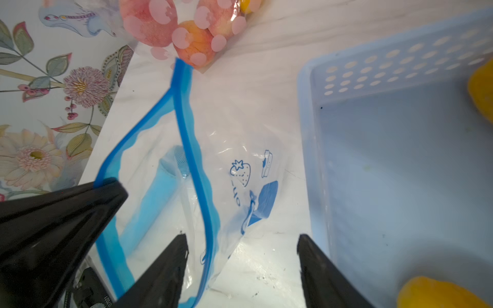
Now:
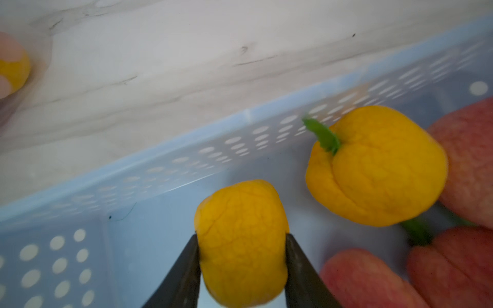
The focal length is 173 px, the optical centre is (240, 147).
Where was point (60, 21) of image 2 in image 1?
out of view
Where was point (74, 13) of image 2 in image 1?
out of view
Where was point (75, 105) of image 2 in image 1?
[297, 22]
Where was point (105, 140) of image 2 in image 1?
[322, 48]
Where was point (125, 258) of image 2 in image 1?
[334, 132]
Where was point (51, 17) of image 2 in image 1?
out of view
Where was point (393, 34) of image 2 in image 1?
out of view
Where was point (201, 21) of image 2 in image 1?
out of view
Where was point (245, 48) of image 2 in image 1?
out of view
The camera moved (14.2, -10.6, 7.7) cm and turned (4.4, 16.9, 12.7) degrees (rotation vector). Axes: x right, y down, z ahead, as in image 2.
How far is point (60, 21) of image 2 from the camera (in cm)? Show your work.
In image 1: out of view, so can't triangulate
Depth by eye ≈ 19.8 cm
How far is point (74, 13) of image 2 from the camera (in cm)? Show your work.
In image 1: out of view, so can't triangulate
Depth by eye ≈ 19.6 cm
